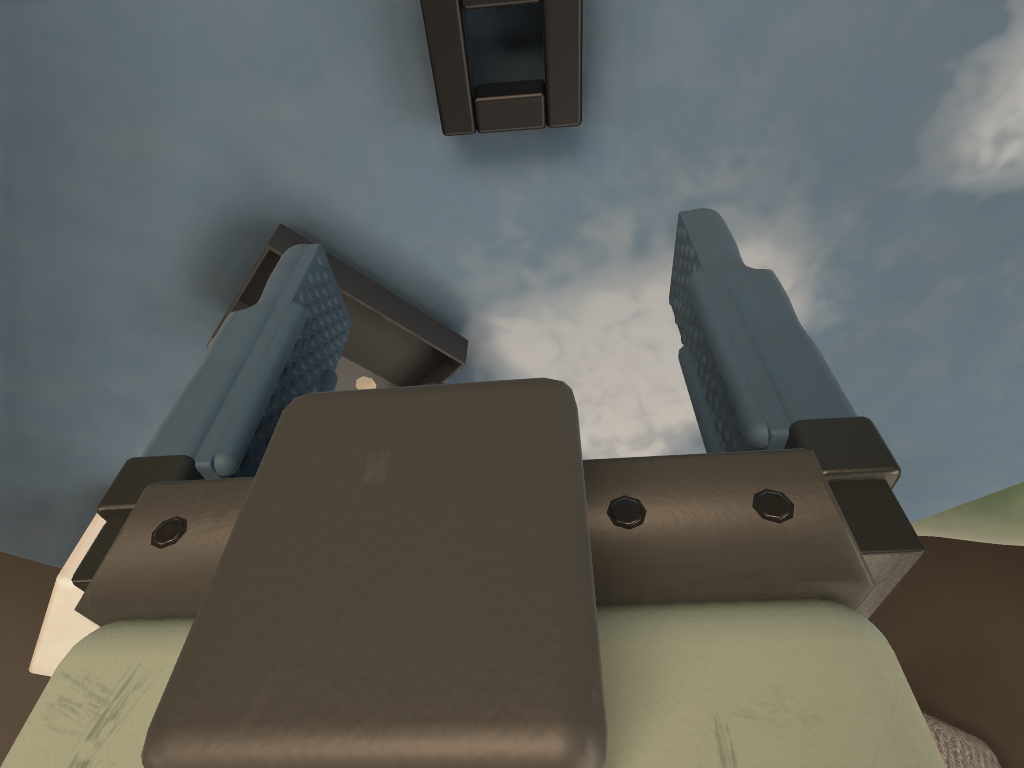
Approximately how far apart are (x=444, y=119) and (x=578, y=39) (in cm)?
9.2

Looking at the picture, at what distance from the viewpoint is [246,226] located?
17.20 inches

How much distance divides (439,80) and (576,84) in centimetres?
8.3

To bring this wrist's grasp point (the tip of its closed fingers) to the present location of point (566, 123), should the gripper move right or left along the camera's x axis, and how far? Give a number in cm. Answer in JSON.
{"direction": "right", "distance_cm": 3.7}

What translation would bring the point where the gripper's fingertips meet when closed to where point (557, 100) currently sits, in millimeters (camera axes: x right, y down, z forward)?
(31, -143, 183)

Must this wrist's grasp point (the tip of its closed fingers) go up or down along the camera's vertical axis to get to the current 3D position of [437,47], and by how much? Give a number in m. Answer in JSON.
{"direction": "up", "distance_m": 0.163}

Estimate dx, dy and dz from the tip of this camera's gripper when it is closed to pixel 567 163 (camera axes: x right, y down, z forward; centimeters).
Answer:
(4.3, -12.6, 24.0)

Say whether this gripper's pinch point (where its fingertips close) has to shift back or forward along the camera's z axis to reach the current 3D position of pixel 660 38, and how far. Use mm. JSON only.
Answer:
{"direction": "forward", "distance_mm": 183}

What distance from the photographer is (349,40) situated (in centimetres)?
34.2

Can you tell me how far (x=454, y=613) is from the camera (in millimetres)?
40

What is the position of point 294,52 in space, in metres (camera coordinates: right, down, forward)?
(-0.137, -0.209, 0.348)

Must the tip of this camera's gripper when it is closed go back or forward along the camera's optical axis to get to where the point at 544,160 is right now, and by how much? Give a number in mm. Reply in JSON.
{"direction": "forward", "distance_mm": 238}

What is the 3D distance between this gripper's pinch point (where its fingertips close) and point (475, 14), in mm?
260

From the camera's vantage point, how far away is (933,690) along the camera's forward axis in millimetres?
1553

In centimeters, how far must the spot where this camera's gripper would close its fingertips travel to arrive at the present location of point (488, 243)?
29.9

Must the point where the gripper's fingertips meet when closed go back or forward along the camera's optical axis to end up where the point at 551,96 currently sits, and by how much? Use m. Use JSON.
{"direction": "forward", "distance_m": 0.182}

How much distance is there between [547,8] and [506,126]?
2.66 inches

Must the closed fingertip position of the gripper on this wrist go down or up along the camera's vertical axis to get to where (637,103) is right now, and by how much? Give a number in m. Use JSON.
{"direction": "up", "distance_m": 0.154}

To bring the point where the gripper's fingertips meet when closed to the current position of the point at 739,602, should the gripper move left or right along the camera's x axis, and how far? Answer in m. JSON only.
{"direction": "right", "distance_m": 0.029}

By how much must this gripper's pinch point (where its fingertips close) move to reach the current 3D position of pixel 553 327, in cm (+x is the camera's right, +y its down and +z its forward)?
(4.1, -2.0, 34.9)
